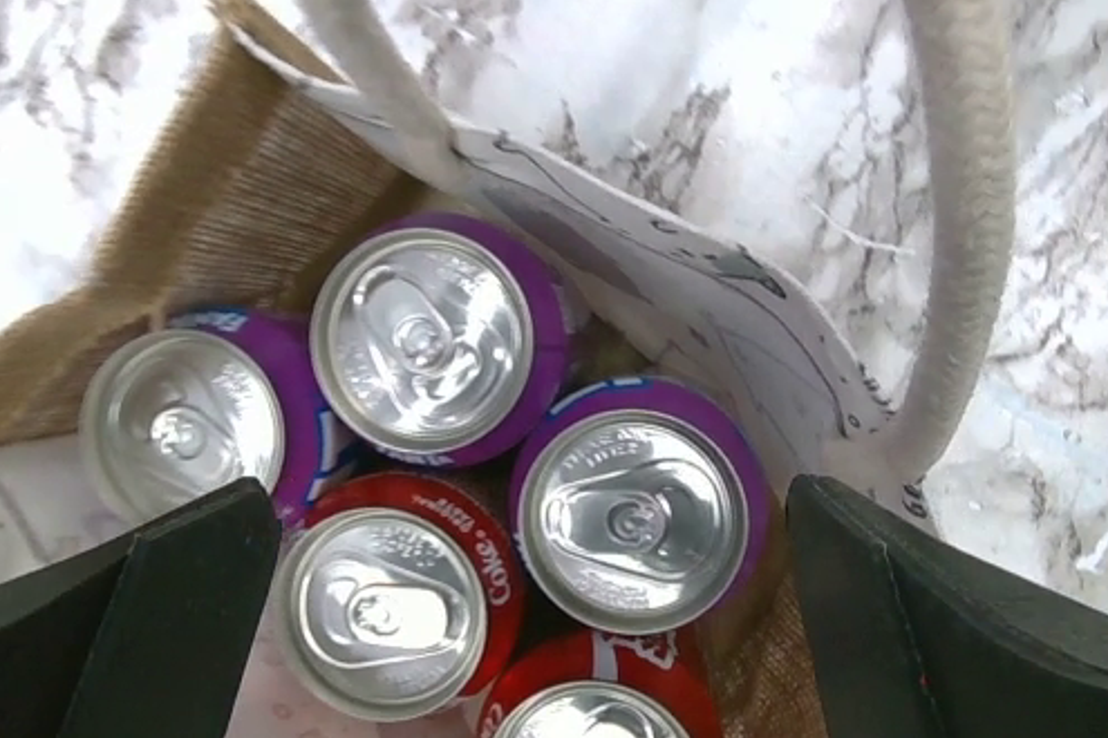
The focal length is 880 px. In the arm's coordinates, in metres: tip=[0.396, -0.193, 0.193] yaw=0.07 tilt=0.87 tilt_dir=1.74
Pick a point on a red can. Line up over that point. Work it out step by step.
Red can: pixel (601, 727)
Where the gripper would land: (570, 462)
Error right in the image ≈ 0.006 m
Error up in the image ≈ -0.065 m
Image right, in the arm's axes = (cos(yaw), sin(yaw)) = (cos(0.07), sin(0.07)) = (0.998, 0.070)
Image up, in the arm's axes = (-sin(yaw), cos(yaw)) = (-0.070, 0.998)
Move = error right × image right + error up × image up = 0.006 × (0.998, 0.070) + (-0.065) × (-0.070, 0.998) = (0.011, -0.064) m
New position = tip + move = (0.396, -0.193) + (0.011, -0.064) = (0.407, -0.257) m
Length of the move = √(0.011² + (-0.064)²) = 0.065 m
Already lined up (within 0.02 m)? 0.065 ≥ 0.02, so no
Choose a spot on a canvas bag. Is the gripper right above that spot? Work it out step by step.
Canvas bag: pixel (258, 184)
Where the gripper would land: (570, 462)
Error right in the image ≈ -0.076 m
Error up in the image ≈ 0.069 m
Image right, in the arm's axes = (cos(yaw), sin(yaw)) = (cos(0.07), sin(0.07)) = (0.998, 0.070)
Image up, in the arm's axes = (-sin(yaw), cos(yaw)) = (-0.070, 0.998)
Move = error right × image right + error up × image up = -0.076 × (0.998, 0.070) + 0.069 × (-0.070, 0.998) = (-0.081, 0.064) m
New position = tip + move = (0.396, -0.193) + (-0.081, 0.064) = (0.315, -0.129) m
Length of the move = √((-0.081)² + 0.064²) = 0.103 m
Lined up (within 0.02 m)? 0.103 ≥ 0.02, so no
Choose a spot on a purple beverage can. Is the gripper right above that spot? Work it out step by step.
Purple beverage can: pixel (209, 403)
Where the gripper would land: (570, 462)
Error right in the image ≈ -0.090 m
Error up in the image ≈ 0.014 m
Image right, in the arm's axes = (cos(yaw), sin(yaw)) = (cos(0.07), sin(0.07)) = (0.998, 0.070)
Image up, in the arm's axes = (-sin(yaw), cos(yaw)) = (-0.070, 0.998)
Move = error right × image right + error up × image up = -0.090 × (0.998, 0.070) + 0.014 × (-0.070, 0.998) = (-0.091, 0.008) m
New position = tip + move = (0.396, -0.193) + (-0.091, 0.008) = (0.305, -0.185) m
Length of the move = √((-0.091)² + 0.008²) = 0.091 m
Lined up (within 0.02 m)? 0.091 ≥ 0.02, so no
